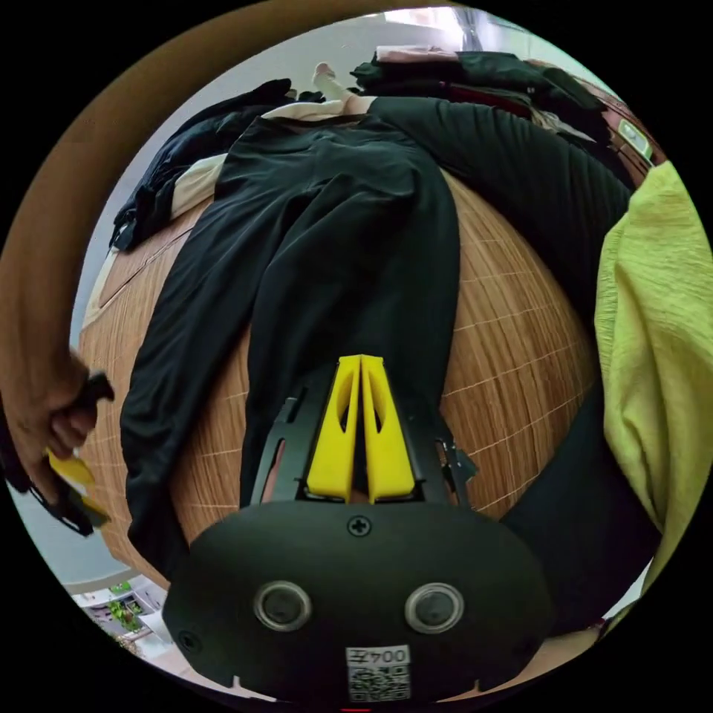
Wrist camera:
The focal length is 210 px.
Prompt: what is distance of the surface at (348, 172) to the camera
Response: 0.295m

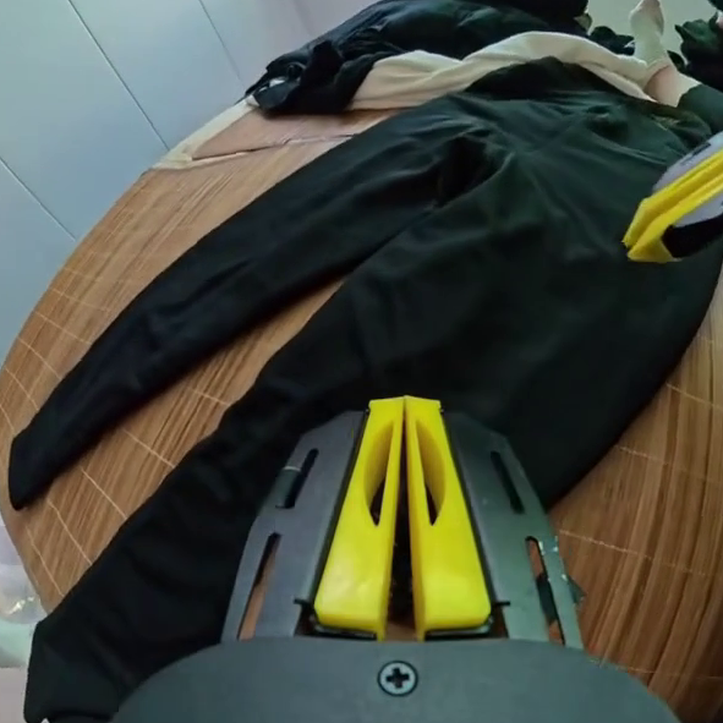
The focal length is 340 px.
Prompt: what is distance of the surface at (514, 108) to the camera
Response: 0.452m

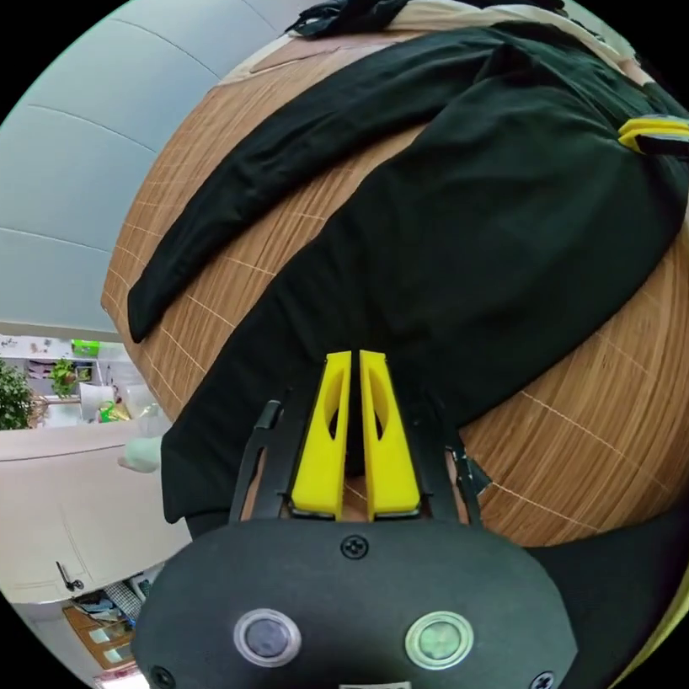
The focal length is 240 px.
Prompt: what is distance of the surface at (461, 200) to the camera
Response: 0.177m

